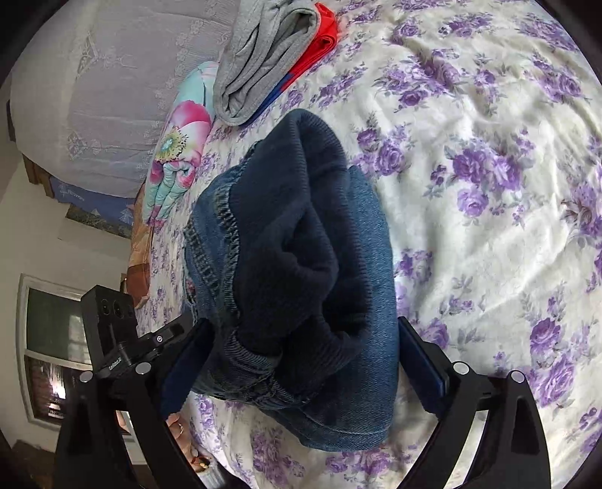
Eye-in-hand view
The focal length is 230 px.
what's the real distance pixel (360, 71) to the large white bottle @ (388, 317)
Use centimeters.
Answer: I don't see the large white bottle anywhere in the frame.
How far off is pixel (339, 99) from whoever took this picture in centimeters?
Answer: Approximately 17.0 centimeters
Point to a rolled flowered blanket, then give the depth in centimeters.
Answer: (177, 158), 40.9 centimeters
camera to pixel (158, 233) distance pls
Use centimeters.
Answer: Approximately 68.3 centimeters
